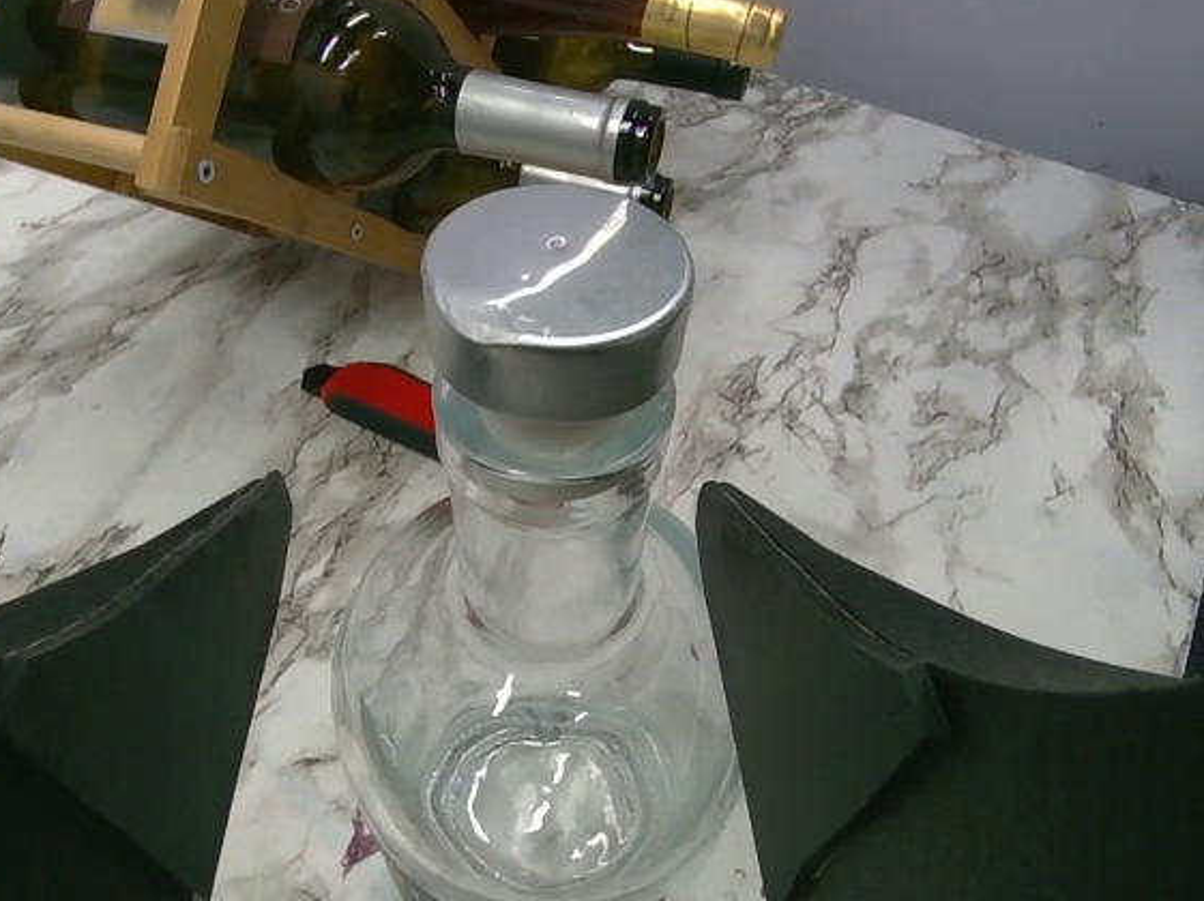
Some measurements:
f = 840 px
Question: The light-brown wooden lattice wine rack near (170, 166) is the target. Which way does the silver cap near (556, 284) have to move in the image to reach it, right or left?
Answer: left

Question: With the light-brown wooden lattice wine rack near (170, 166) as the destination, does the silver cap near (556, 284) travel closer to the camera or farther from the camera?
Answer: farther

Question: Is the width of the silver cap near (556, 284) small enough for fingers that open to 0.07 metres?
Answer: Yep

